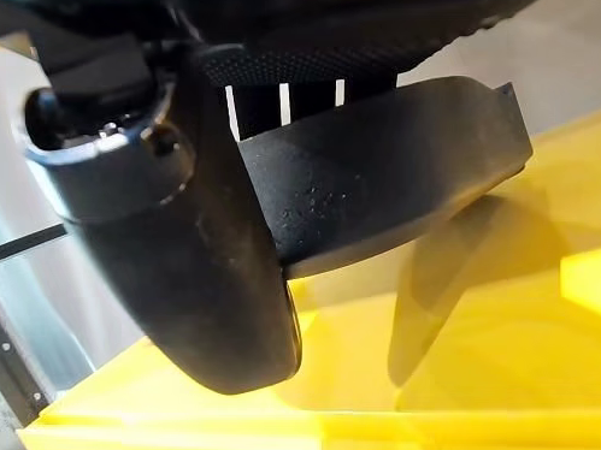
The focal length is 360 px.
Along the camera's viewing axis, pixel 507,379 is 12.3 cm out.
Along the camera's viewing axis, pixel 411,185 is 9.2 cm out.
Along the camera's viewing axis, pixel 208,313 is 7.2 cm out.
